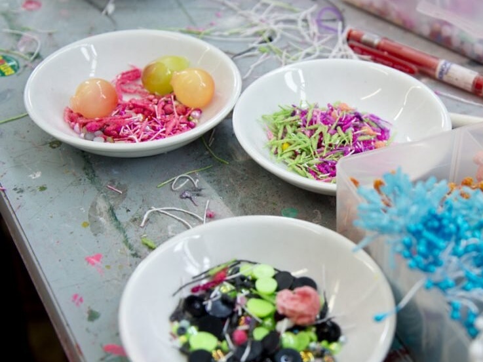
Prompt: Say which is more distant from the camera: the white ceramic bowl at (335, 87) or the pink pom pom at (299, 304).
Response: Seen from the camera, of the white ceramic bowl at (335, 87) and the pink pom pom at (299, 304) the further one is the white ceramic bowl.

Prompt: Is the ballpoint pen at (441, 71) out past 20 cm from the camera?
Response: Yes.

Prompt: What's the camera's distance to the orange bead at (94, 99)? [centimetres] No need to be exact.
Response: The camera sees the orange bead at (94, 99) at a depth of 50 cm.

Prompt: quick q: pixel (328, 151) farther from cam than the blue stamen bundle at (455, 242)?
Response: Yes.

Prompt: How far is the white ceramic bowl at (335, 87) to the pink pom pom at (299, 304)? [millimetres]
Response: A straight line from the white ceramic bowl at (335, 87) to the pink pom pom at (299, 304) would be 163 mm long.

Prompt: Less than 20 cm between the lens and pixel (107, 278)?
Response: No.

